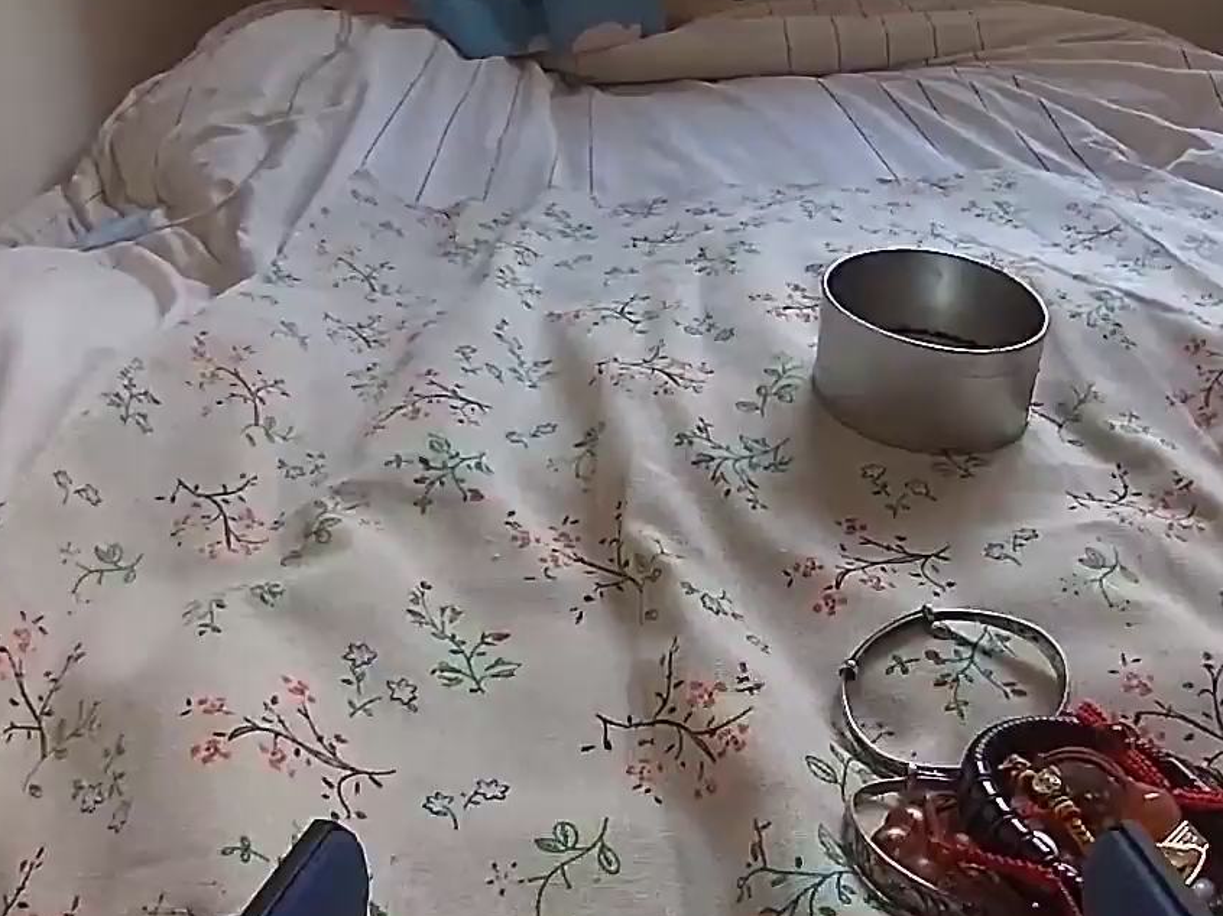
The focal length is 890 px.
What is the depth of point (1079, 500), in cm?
33.0
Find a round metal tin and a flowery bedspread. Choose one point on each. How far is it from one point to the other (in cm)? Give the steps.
Round metal tin: at (933, 350), depth: about 32.4 cm
Flowery bedspread: at (467, 538), depth: about 32.1 cm
Difference across the image: about 18.8 cm
Depth difference = 32.4 - 32.1 = 0.3 cm
Straight-line distance = sqrt(difference across the image^2 + depth difference^2) = sqrt(18.8^2 + 0.3^2) = 18.8 cm
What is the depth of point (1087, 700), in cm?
25.2
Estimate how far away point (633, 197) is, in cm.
64.0
